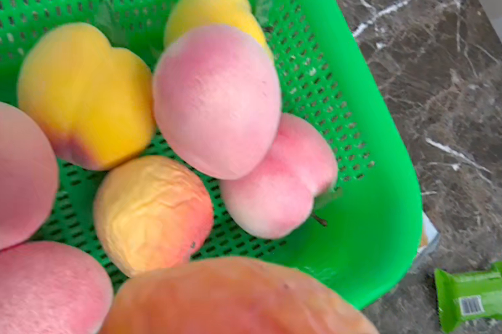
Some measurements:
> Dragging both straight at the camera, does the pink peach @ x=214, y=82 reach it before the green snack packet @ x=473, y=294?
yes
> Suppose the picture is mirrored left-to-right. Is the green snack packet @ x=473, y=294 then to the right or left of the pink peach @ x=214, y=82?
left
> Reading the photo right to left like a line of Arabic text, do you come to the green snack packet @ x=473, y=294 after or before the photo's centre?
before
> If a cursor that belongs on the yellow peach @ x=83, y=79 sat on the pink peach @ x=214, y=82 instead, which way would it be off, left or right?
right
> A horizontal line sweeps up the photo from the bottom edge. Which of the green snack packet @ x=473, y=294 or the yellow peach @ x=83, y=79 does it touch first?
the green snack packet
